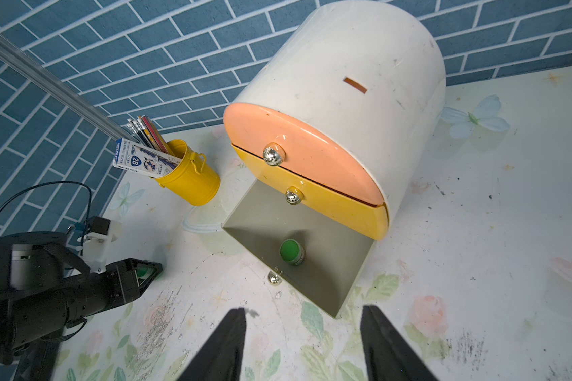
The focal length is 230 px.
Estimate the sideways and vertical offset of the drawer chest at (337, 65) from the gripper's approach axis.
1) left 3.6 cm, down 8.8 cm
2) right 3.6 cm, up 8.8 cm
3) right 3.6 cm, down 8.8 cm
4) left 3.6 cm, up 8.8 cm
2) right 3.6 cm, up 8.8 cm
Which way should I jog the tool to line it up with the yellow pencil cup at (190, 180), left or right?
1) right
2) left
2) left
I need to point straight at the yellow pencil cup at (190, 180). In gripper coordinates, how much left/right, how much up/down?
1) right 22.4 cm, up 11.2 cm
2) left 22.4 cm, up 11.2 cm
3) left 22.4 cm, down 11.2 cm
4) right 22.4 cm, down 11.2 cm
3) left 22.4 cm, down 11.2 cm
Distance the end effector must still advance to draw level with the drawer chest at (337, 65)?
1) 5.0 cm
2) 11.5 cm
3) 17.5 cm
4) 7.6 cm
3) 17.5 cm
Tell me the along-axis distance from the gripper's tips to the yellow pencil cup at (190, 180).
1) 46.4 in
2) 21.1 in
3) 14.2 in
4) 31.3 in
3) 14.2 in
